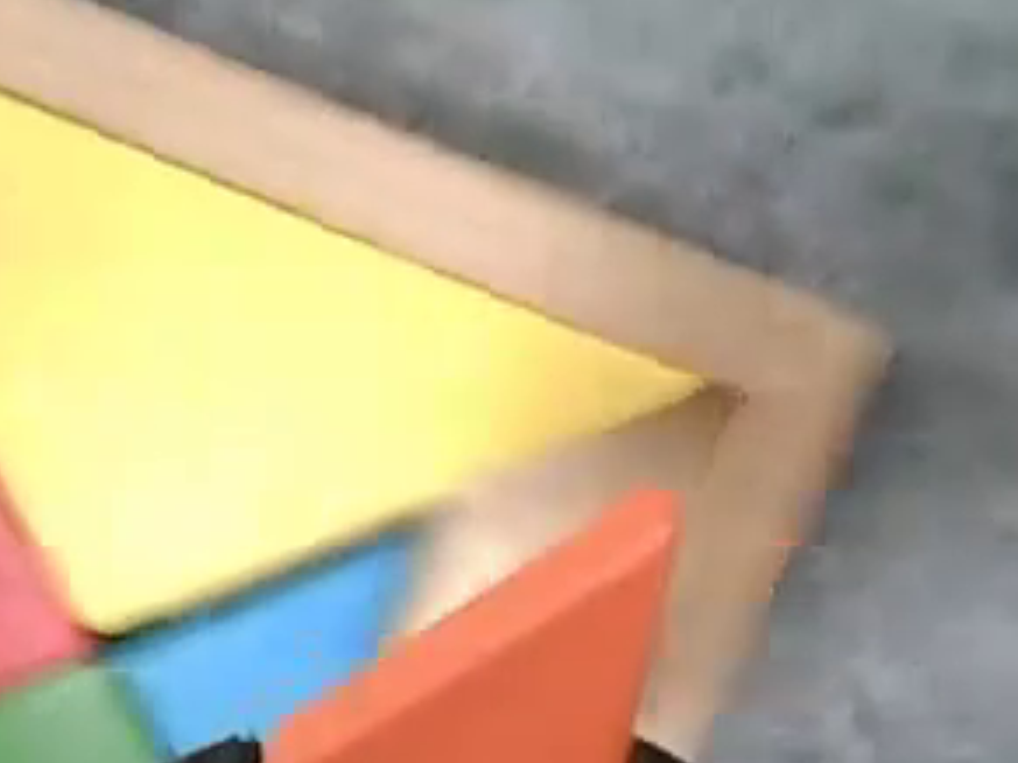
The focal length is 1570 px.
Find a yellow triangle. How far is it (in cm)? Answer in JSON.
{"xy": [204, 386], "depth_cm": 16.1}
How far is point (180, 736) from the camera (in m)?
0.173
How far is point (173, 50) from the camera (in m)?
0.152
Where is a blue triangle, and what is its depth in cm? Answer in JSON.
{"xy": [236, 666], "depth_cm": 17.0}
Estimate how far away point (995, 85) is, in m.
0.153
